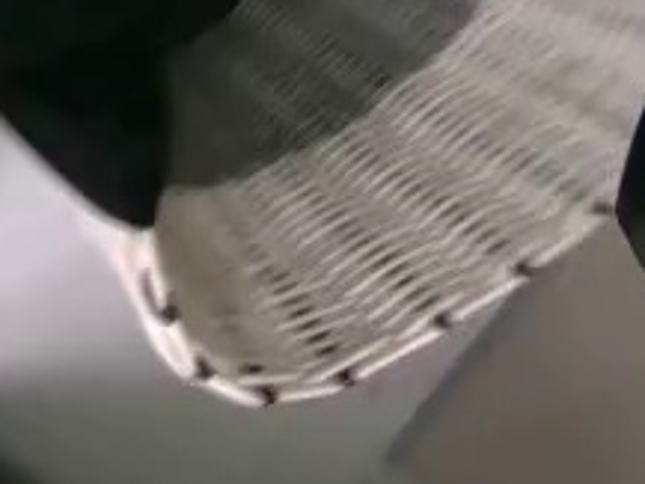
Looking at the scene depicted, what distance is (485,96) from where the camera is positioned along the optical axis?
18.75 inches

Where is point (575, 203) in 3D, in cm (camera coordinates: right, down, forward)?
(10.3, -1.7, 41.9)

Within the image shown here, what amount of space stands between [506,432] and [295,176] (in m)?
0.73

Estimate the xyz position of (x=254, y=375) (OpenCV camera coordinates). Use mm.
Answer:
(-27, 50, 367)

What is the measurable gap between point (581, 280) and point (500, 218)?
0.78 metres

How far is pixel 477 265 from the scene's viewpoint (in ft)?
1.36

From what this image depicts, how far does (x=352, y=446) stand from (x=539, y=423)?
20.7 centimetres

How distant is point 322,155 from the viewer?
48.8cm

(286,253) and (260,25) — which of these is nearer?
(286,253)

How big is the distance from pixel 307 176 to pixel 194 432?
1.830 ft

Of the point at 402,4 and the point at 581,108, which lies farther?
the point at 402,4

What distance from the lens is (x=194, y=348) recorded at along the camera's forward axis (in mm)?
340

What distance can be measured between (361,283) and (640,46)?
0.16 metres

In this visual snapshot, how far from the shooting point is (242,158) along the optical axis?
0.50 meters

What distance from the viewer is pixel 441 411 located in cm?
118.0

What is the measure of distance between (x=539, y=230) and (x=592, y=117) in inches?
2.46

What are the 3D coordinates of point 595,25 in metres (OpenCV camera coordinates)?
(0.124, -0.101, 0.459)

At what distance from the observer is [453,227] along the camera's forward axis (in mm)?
432

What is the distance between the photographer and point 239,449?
3.359 feet

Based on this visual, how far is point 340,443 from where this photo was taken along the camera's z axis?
111.6 centimetres
